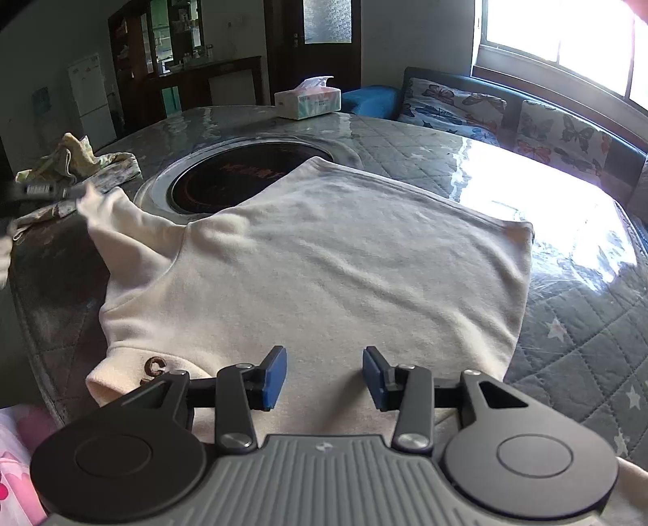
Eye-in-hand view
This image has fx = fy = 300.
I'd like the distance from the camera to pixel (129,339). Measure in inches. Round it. 7 in
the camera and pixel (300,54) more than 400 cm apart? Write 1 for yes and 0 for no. 0
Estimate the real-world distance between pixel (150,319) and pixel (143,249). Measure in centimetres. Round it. 7 cm
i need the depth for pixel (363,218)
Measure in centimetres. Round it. 28 cm
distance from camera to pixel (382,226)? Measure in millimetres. 274 mm
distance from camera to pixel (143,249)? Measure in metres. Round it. 0.23 m
